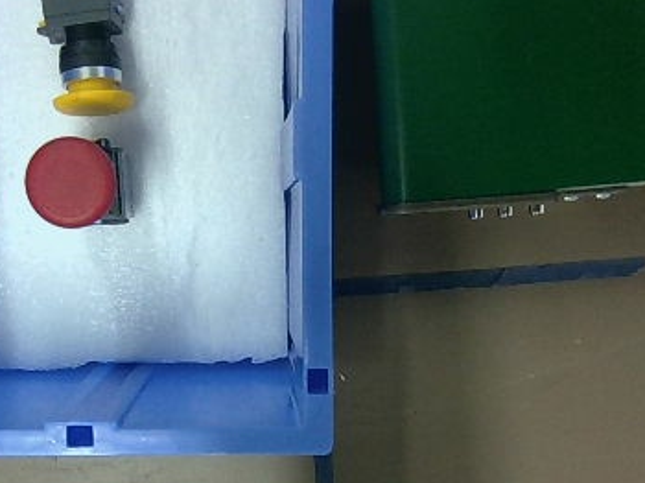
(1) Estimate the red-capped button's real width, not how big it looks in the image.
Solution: 1.5 inches
